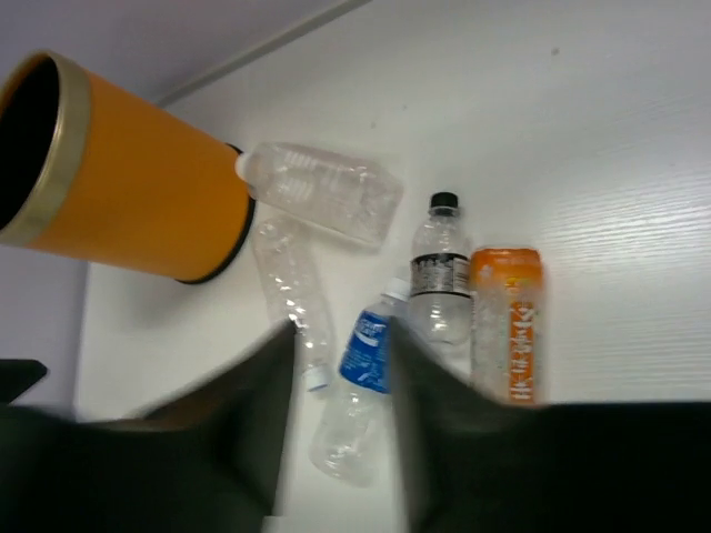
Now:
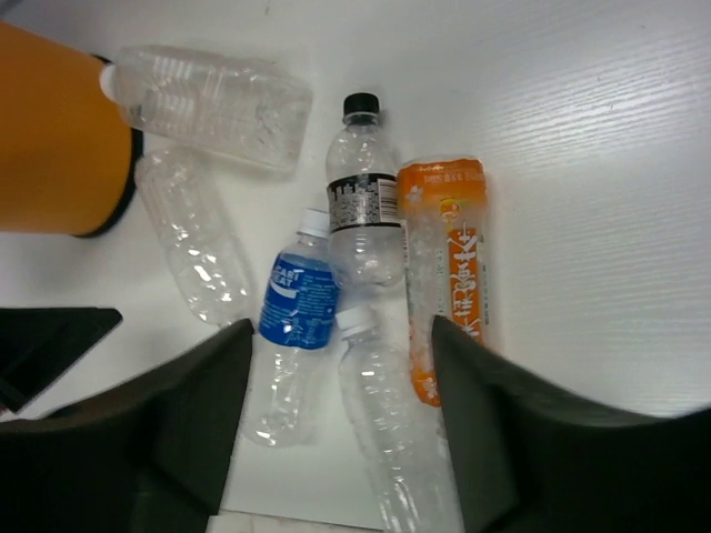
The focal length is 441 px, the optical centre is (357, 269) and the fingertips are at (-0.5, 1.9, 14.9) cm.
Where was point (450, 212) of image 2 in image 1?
[513, 288]
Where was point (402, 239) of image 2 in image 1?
[471, 306]
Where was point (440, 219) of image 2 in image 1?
[505, 292]
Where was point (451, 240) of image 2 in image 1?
[512, 310]
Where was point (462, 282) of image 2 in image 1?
[519, 345]
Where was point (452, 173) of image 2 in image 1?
[517, 258]
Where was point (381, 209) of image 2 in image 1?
[455, 281]
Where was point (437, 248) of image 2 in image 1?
[500, 315]
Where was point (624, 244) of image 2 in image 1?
[659, 330]
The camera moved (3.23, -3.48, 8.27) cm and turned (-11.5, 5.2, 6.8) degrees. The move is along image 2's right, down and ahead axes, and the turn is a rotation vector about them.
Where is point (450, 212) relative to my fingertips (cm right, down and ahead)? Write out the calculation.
Match in image 1: (513, 288)
Lens distortion: small
Corrected for the turn = (513, 288) rotated by (11.5, -5.2, -6.8) degrees = (467, 184)
Disparity in y = 184 − 212 = -28 px
Pixels from centre = 184 − 269 = -85 px
Depth = (focal length × move down − pixels from centre × move ahead) / disparity = (441 × (-3.48) − (-85) × 8.27) / (-28) = (-1534.68 − (-702.95)) / (-28) = -831.73 / (-28) = 29.7 cm
Right of the camera = (x − centre x) × depth / focal length = (450 − 357) × 29.7 / 441 = 6.3 cm
Down from the camera = (y − centre y) × depth / focal length = (212 − 269) × 29.7 / 441 = -3.8 cm
From the fingertips = (right, down, depth) − fingertips = (6.3, -3.8, 29.7) − (-0.5, 1.9, 14.9) = (6.8, -5.7, 14.8) cm
Is that point where the fingertips would close? no
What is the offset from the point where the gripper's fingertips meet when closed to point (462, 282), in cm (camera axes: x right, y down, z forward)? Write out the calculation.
Match in image 1: (519, 345)
Lens distortion: small
Corrected for the turn = (519, 345) rotated by (11.5, -5.2, -6.8) degrees = (476, 238)
Disparity in y = 238 − 282 = -44 px
Pixels from centre = 238 − 269 = -31 px
Depth = (focal length × move down − pixels from centre × move ahead) / disparity = (441 × (-3.48) − (-31) × 8.27) / (-44) = (-1534.68 − (-256.37)) / (-44) = -1278.31 / (-44) = 29.1 cm
Right of the camera = (x − centre x) × depth / focal length = (462 − 357) × 29.1 / 441 = 6.9 cm
Down from the camera = (y − centre y) × depth / focal length = (282 − 269) × 29.1 / 441 = 0.9 cm
From the fingertips = (right, down, depth) − fingertips = (6.9, 0.9, 29.1) − (-0.5, 1.9, 14.9) = (7.4, -1.0, 14.2) cm
Is that point where the fingertips would close? no
